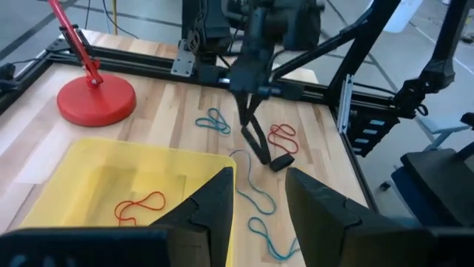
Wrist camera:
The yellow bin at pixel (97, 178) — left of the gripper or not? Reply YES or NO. YES
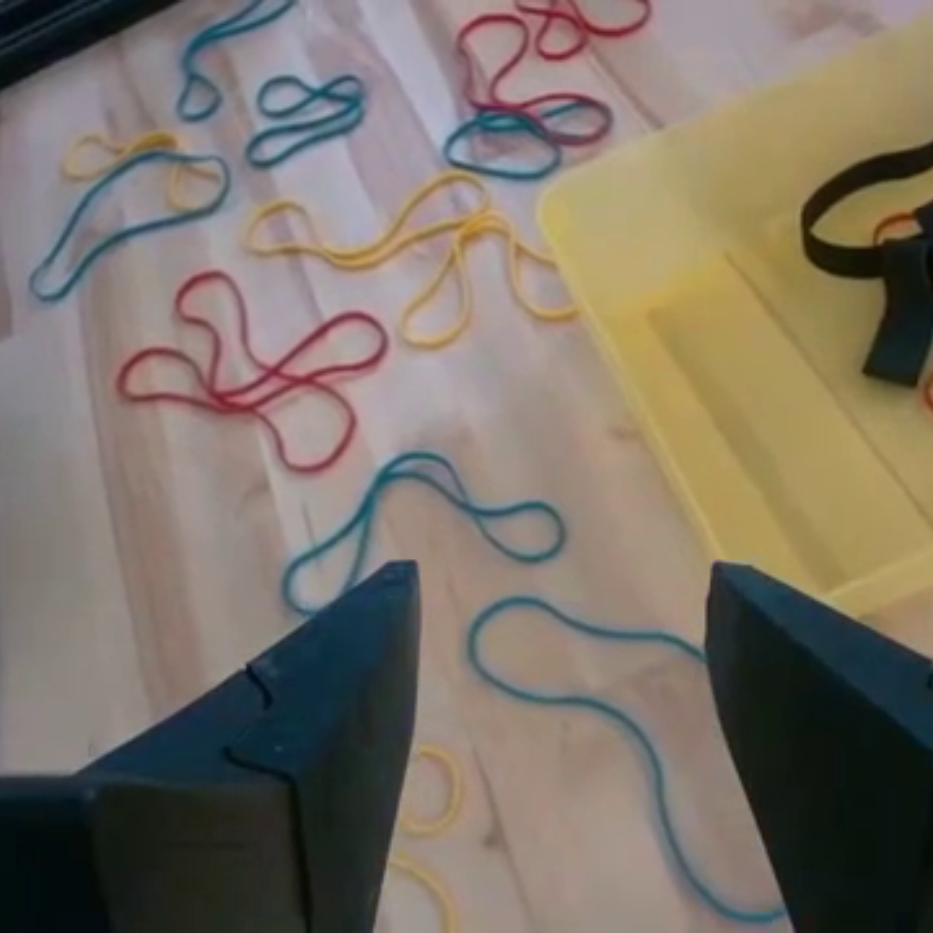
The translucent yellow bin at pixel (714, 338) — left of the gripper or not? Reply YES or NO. NO
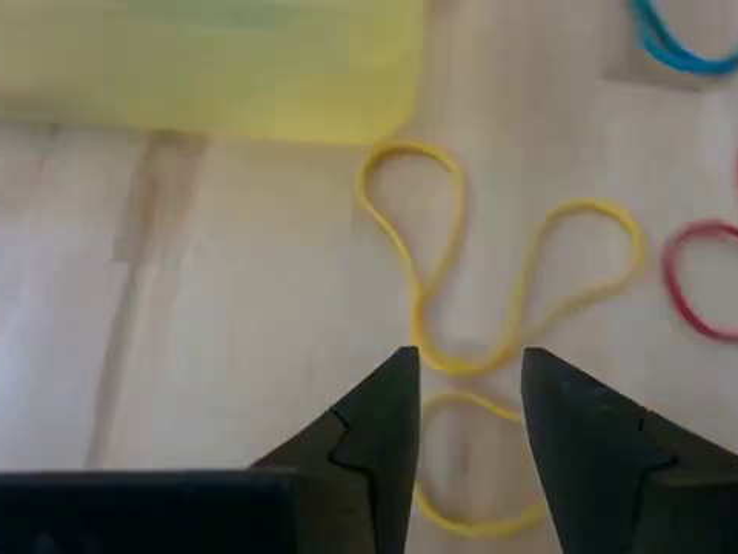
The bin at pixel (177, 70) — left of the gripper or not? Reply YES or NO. YES
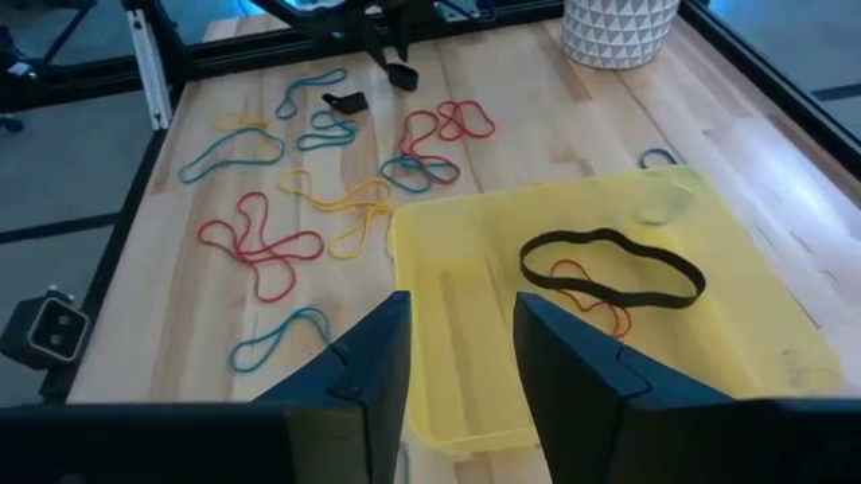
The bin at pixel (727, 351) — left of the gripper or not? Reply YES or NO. NO
